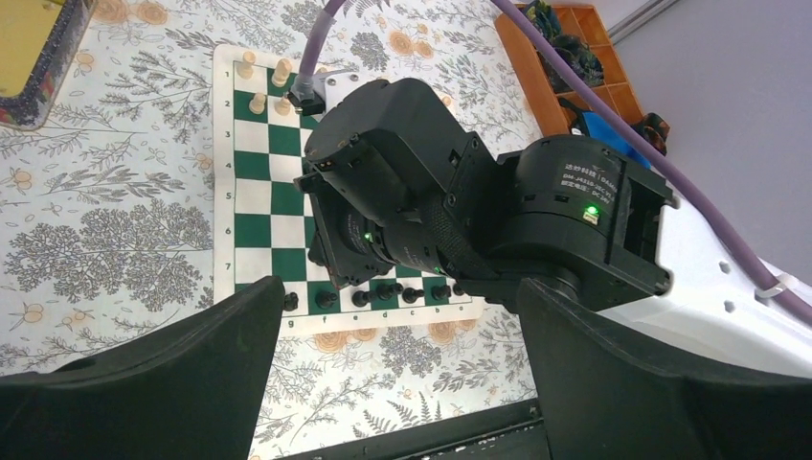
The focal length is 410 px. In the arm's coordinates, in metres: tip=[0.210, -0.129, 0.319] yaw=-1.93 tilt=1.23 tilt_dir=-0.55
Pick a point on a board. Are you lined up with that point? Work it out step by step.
Board: pixel (263, 213)
Where the gripper would land if it went straight down: (254, 334)
Error right in the image: about -0.005 m (as if seen from straight overhead; perspective puts the point's pixel right of the landing spot)
Error up in the image: about 0.127 m
Image right, in the arm's axes = (cos(yaw), sin(yaw)) = (cos(-1.93), sin(-1.93)) = (-0.352, -0.936)
Image up, in the arm's axes = (-sin(yaw), cos(yaw)) = (0.936, -0.352)
Move = error right * image right + error up * image up = -0.005 * (-0.352, -0.936) + 0.127 * (0.936, -0.352) = (0.121, -0.040) m
New position = tip + move = (0.210, -0.129) + (0.121, -0.040) = (0.331, -0.169) m
Distance to move = sqrt(0.121^2 + (-0.040)^2) = 0.127 m
Lined up (within 0.02 m)? 0.127 >= 0.02, so no
